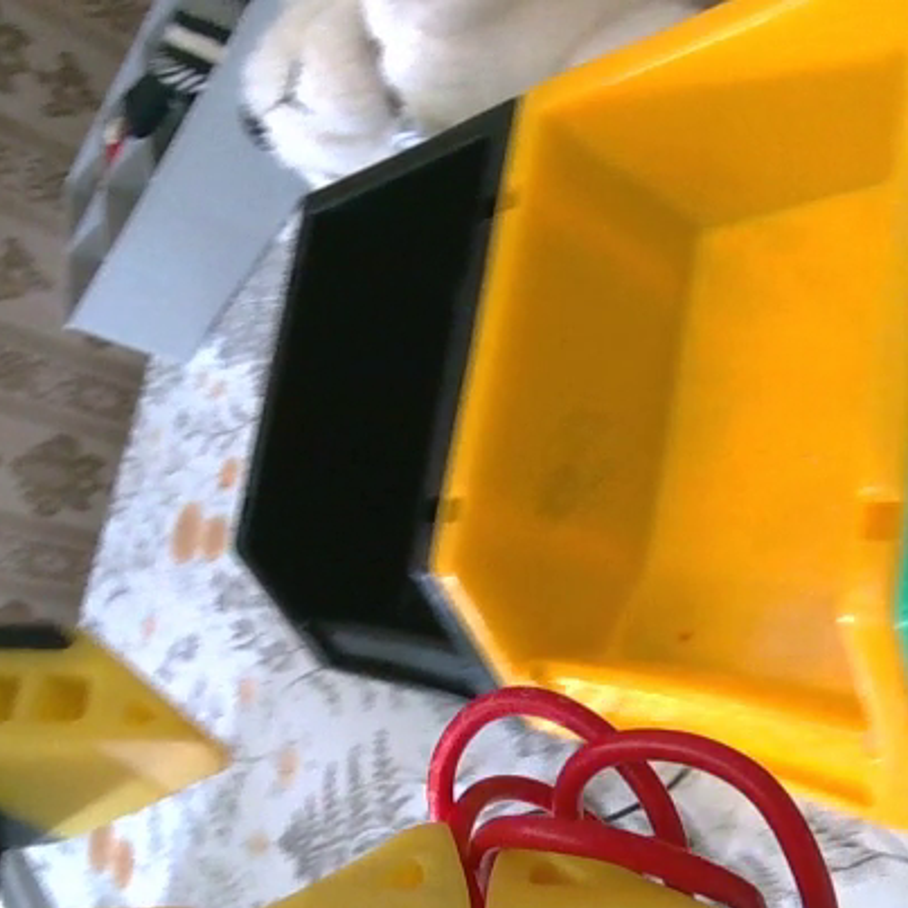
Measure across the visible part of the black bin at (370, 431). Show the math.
True size ≈ 18.1 cm
Edge pixels: (361, 673), (381, 164)
Size in the image = √((381 - 361)² + (673 - 164)²) = 509 px
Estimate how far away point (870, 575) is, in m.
0.150
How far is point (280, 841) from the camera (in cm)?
40.4
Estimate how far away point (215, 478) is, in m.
0.531
